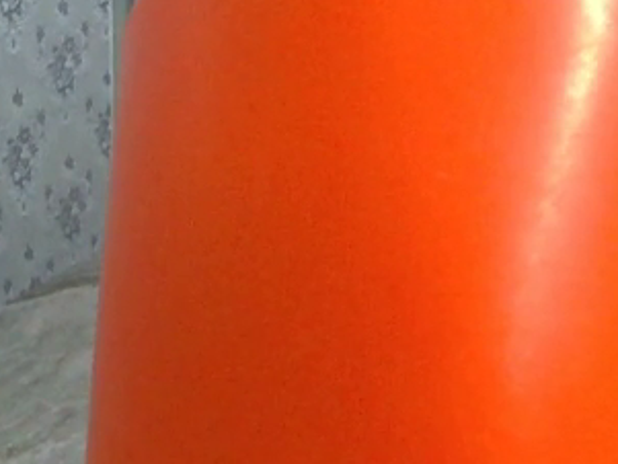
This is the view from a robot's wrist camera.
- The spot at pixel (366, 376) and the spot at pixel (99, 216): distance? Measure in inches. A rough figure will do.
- 30 in
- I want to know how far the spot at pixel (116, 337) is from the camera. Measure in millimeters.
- 58 mm
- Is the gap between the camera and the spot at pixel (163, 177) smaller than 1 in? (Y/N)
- N
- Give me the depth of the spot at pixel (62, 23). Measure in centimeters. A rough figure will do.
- 68 cm
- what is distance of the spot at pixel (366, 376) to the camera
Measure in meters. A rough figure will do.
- 0.05 m
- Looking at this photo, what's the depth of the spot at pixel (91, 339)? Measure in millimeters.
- 598 mm
